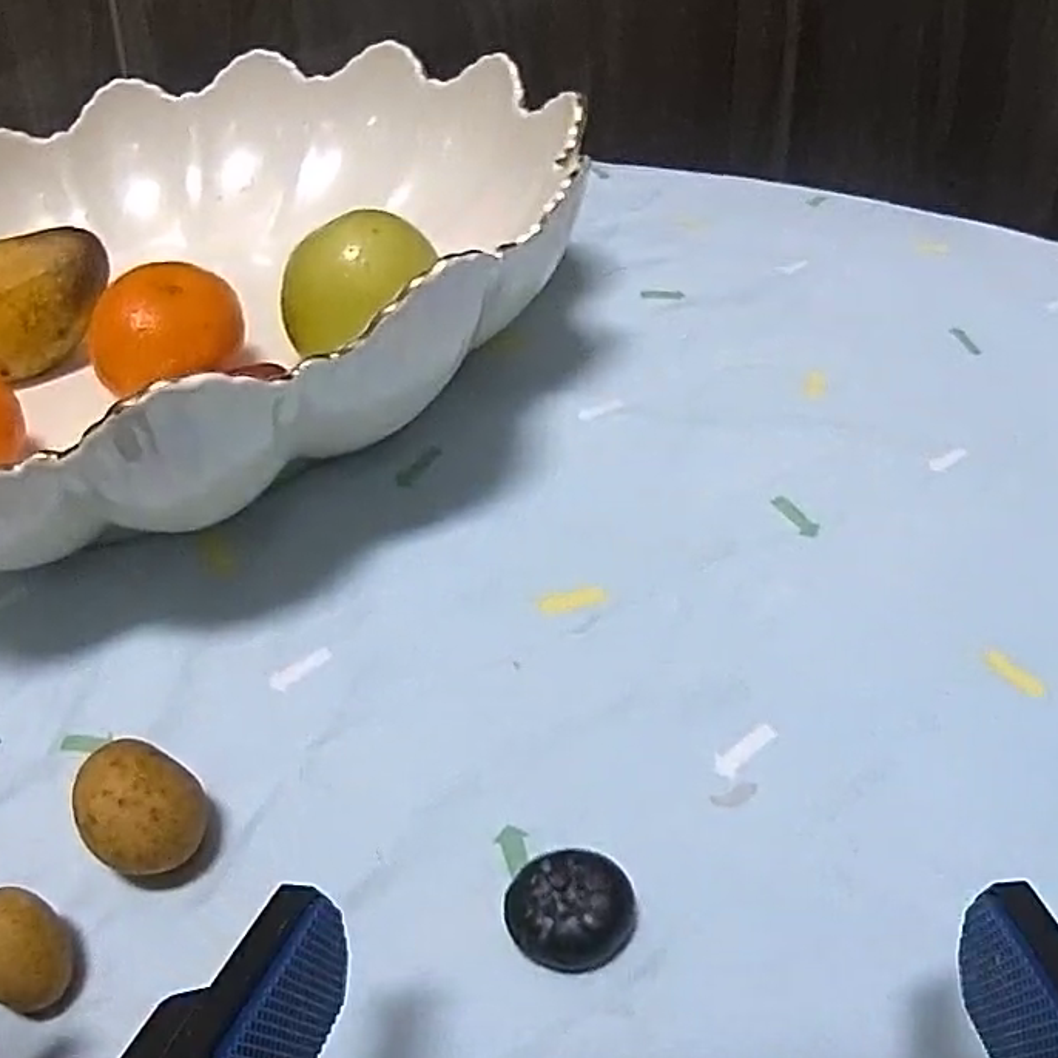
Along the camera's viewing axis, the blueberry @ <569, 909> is 149 millimeters out.
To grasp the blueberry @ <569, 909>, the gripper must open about 22 millimeters.
